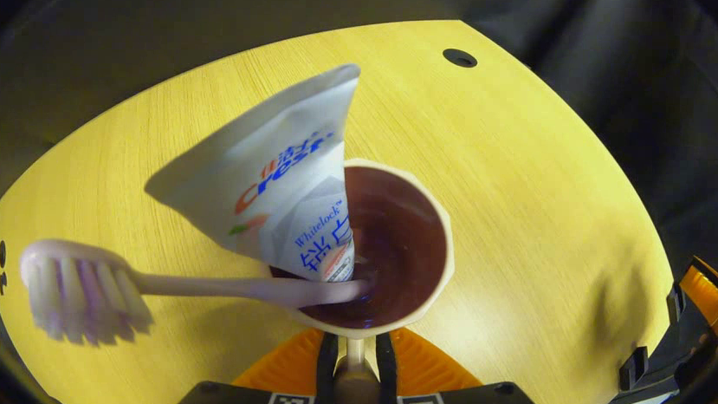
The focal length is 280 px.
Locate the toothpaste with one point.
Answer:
(278,172)

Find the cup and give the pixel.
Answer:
(404, 246)

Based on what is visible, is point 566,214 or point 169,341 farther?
point 566,214

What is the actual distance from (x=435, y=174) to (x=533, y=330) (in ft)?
0.61

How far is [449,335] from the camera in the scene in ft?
0.60

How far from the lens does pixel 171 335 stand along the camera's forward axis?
0.17 metres

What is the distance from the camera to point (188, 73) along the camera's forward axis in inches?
11.27

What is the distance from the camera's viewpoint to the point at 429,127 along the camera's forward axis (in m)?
0.27

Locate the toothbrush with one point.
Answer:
(93,291)

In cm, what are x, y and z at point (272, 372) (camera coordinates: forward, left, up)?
(8.4, 3.3, -7.4)

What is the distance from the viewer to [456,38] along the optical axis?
37.7cm

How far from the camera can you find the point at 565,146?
0.27 metres

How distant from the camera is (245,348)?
17.2 cm

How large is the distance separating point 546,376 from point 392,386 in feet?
0.70

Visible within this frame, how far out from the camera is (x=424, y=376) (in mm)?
81

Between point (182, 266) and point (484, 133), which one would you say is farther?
point (484, 133)

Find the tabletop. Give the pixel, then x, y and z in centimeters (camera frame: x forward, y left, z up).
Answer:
[533,170], at (25.0, -18.5, 3.8)

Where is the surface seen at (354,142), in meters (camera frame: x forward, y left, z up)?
(0.257, 0.004, 0.064)

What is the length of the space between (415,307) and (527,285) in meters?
0.16

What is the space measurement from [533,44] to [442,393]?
768mm

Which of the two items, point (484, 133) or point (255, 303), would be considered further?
point (484, 133)
